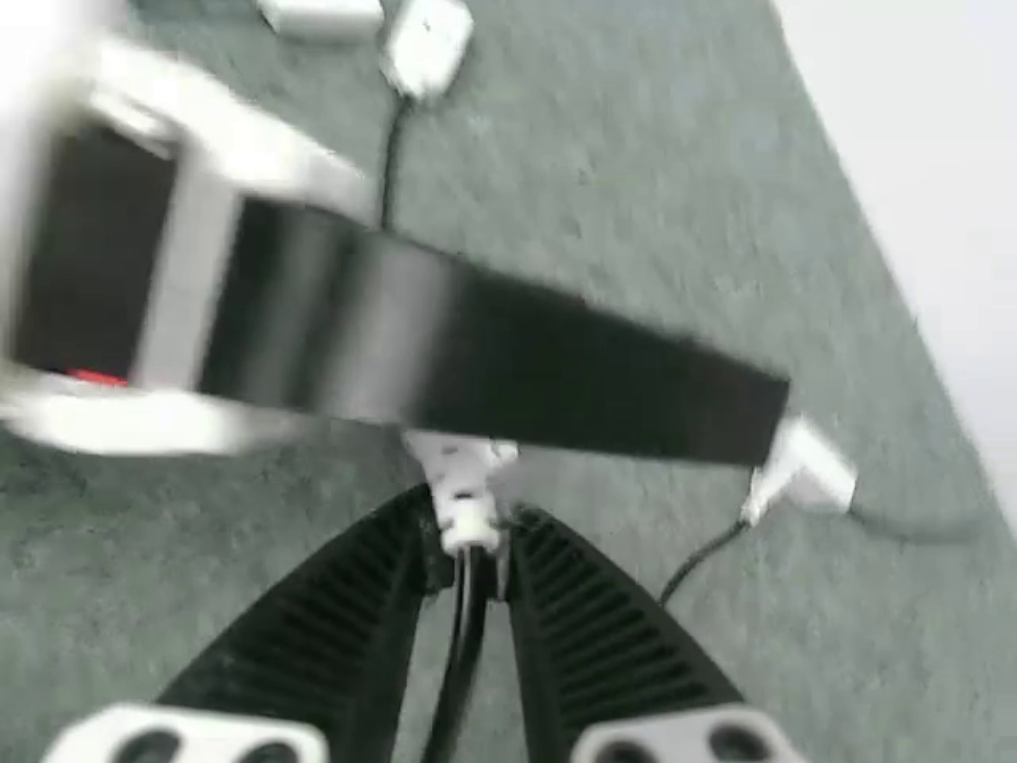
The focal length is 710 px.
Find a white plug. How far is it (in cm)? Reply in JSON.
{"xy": [425, 51], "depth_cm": 33.9}
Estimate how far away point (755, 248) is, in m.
0.424
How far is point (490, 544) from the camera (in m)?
0.110
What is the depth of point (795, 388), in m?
0.411
